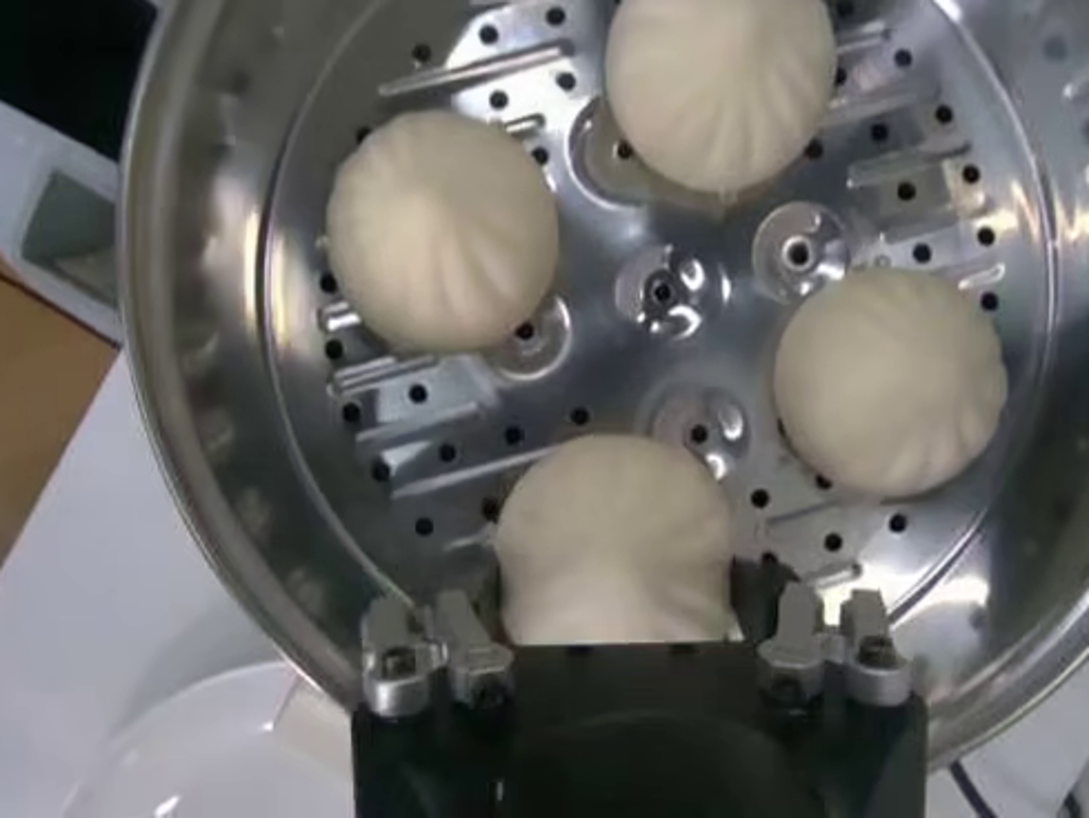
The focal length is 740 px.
The smooth cream-white domed baozi at (443, 216) is roughly 7.1 cm across.
Seen from the camera, the smooth cream-white domed baozi at (443, 216) lies at a depth of 21.4 cm.
